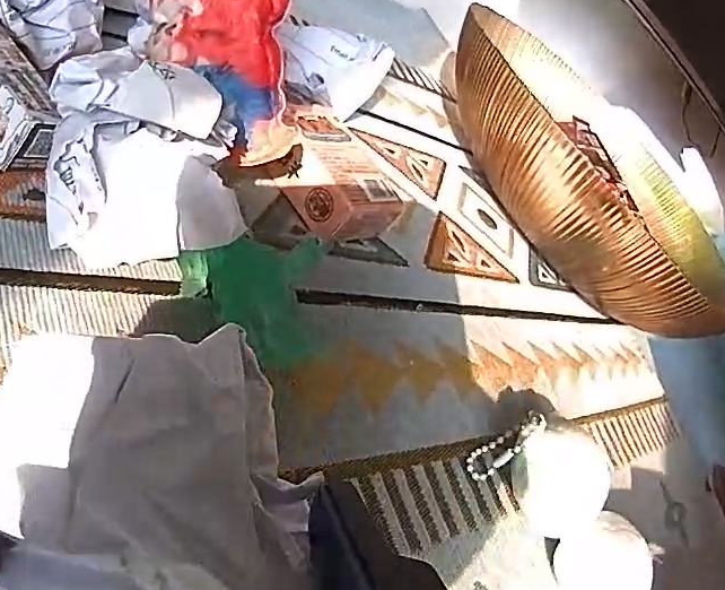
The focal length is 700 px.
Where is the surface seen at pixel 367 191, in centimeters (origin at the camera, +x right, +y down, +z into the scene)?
(0.3, -3.8, 25.5)

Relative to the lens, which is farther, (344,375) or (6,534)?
(344,375)

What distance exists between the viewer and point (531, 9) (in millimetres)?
629

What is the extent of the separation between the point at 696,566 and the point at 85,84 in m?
0.359

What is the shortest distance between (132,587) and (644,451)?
0.326m

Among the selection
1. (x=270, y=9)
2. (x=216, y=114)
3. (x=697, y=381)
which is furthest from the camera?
(x=697, y=381)

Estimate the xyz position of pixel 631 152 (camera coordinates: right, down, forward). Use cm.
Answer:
(22.9, -11.4, 53.8)

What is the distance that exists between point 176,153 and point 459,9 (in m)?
0.509

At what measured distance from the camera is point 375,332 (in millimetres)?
237

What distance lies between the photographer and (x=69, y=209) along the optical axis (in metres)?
0.153

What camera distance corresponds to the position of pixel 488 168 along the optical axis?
386mm

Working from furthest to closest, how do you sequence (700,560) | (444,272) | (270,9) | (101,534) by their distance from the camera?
(700,560)
(444,272)
(270,9)
(101,534)

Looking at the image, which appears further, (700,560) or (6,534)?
(700,560)

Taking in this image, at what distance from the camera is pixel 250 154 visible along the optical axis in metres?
0.206

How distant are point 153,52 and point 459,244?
181 millimetres

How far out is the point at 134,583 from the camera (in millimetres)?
87

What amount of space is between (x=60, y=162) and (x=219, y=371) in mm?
80

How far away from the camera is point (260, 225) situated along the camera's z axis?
230 mm

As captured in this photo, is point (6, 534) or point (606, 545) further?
point (606, 545)

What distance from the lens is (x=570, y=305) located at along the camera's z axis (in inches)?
15.49

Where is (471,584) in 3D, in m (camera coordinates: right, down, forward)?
(0.037, 0.084, 0.194)

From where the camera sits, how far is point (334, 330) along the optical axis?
222mm

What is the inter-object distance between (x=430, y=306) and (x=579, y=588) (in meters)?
0.121
